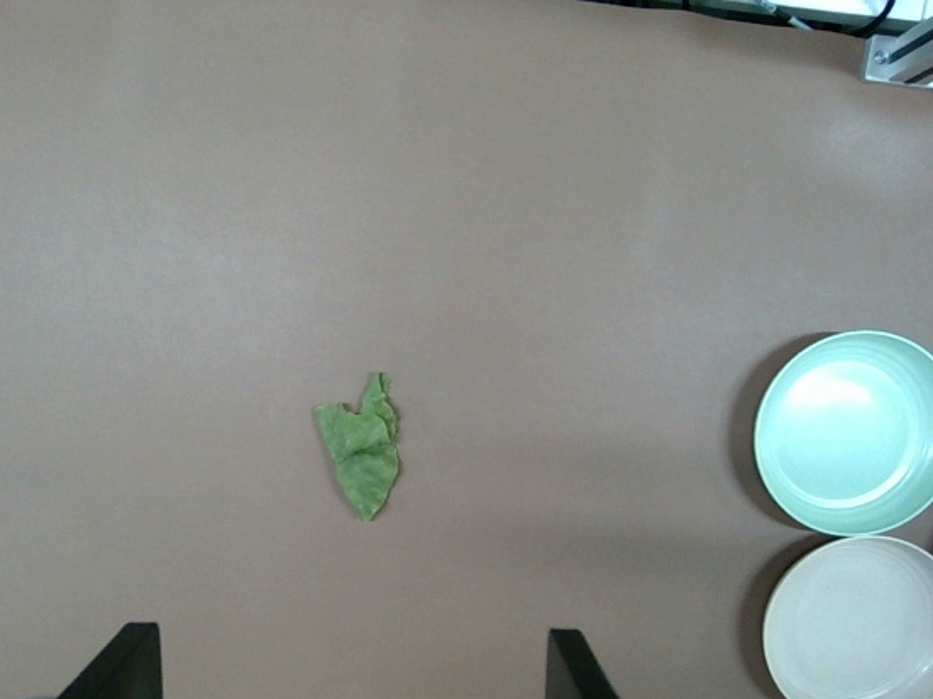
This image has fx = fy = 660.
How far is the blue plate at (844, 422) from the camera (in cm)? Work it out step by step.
Actual size: about 19.4 cm
Edge pixels: (843, 334), (843, 533)
Size in the image = 533 - 334 = 199 px
Distance from the camera = focal length * actual size / size in the image = 660 * 19.4 / 199 = 64.3 cm
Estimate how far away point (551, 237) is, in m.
0.628
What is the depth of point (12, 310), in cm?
63.3
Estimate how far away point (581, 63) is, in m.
0.617
